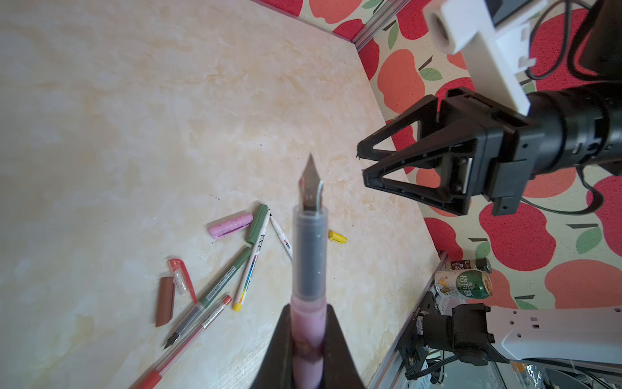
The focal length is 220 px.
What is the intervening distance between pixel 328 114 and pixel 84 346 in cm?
49.8

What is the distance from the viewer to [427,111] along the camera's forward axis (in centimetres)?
19.9

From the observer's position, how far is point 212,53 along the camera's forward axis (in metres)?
0.35

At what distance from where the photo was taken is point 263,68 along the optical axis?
41.5cm

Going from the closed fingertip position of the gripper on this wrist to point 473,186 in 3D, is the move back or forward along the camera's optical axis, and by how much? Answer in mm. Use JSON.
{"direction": "forward", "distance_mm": 63}

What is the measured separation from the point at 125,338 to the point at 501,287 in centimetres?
86.4

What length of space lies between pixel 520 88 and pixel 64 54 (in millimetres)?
419

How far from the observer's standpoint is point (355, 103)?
0.61 meters

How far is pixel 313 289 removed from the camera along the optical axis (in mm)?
66

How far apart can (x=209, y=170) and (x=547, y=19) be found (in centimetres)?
76.2

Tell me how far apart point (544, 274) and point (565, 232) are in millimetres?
118

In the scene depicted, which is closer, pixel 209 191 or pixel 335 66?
pixel 209 191

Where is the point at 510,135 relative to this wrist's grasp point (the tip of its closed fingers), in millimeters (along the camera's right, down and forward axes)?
(131, -83, 45)

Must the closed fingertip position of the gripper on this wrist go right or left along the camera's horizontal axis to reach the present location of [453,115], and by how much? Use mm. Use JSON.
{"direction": "right", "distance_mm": 121}

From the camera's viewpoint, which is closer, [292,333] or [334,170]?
[292,333]

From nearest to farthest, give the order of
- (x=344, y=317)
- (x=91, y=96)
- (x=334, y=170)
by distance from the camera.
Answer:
(x=91, y=96), (x=344, y=317), (x=334, y=170)

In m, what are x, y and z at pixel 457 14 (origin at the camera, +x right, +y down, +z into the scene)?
(0.094, -0.101, 0.134)

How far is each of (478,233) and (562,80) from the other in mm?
387

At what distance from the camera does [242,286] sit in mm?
269

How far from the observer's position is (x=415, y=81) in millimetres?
680

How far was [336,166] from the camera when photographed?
472 millimetres

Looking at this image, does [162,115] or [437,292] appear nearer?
[162,115]

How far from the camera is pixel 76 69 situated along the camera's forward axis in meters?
0.23

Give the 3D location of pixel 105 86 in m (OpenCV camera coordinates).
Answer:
(-0.227, -0.109, 0.245)

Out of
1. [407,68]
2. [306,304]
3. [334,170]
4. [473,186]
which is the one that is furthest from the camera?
[407,68]

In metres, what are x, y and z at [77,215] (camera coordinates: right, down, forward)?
(-0.213, 0.023, 0.203)

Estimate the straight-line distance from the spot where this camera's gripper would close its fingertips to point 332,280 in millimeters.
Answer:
299
